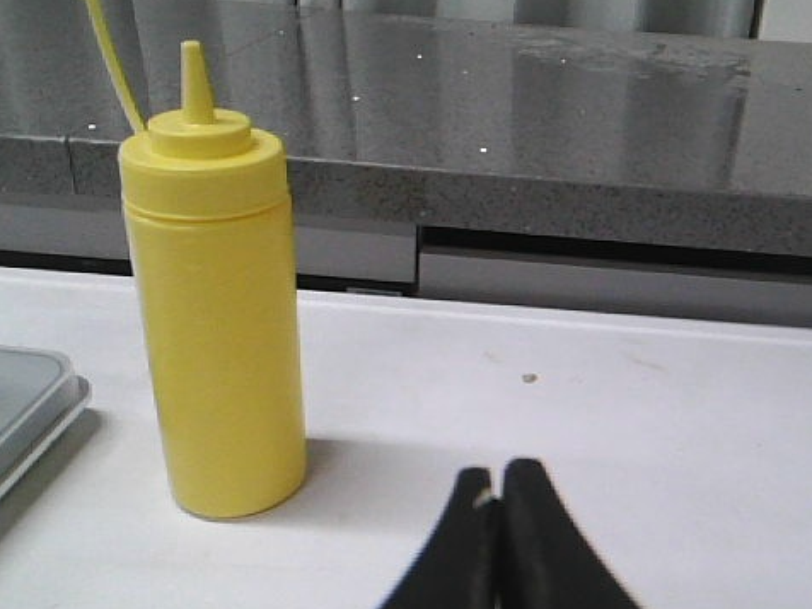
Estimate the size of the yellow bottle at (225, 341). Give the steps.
True span: about 19.6 cm
Opposite edges: (185, 43), (249, 511)
Span in pixels = sqrt((249 - 185)^2 + (511 - 43)^2) = 472 px
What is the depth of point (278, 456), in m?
0.367
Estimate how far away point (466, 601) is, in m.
0.078
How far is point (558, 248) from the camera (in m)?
0.587
